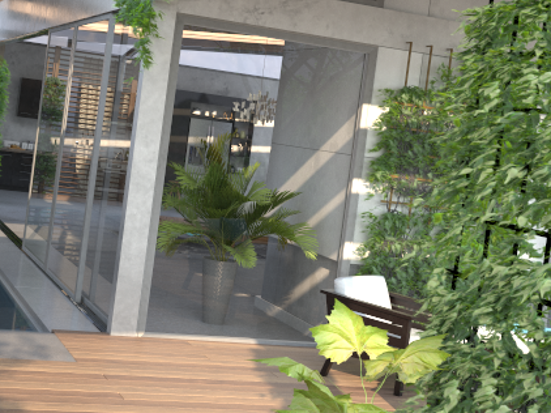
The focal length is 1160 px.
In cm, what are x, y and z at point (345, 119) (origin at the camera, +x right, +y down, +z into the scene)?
(60, -75, 997)

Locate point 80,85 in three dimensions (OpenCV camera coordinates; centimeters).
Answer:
(-200, -124, 1185)

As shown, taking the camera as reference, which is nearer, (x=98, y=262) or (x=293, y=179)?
(x=293, y=179)

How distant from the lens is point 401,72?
10.1 meters

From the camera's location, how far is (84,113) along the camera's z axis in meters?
11.5

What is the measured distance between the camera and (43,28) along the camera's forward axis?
47.7ft

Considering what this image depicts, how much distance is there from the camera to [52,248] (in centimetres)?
1233

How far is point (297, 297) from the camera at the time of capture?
998cm

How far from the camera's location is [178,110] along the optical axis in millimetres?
9457

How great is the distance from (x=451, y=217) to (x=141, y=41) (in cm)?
472

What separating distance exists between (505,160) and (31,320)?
665 centimetres

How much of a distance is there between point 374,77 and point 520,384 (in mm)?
6263

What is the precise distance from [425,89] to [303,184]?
1331 millimetres

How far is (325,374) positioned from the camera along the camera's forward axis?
885 cm

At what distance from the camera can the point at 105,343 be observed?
9046mm

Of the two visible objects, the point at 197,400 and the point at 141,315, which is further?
the point at 141,315

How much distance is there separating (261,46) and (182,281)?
2064 mm

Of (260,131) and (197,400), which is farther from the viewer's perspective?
(260,131)

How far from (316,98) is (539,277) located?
6.20m

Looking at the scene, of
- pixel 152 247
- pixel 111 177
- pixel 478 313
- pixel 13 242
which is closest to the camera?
pixel 478 313

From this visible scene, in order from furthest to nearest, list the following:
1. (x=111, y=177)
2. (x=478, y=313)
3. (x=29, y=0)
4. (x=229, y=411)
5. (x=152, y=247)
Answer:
(x=29, y=0) > (x=111, y=177) > (x=152, y=247) > (x=229, y=411) > (x=478, y=313)

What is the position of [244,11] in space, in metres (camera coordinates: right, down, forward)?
(-0.25, -1.61, 9.50)

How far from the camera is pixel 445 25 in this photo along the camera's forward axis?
10141 mm
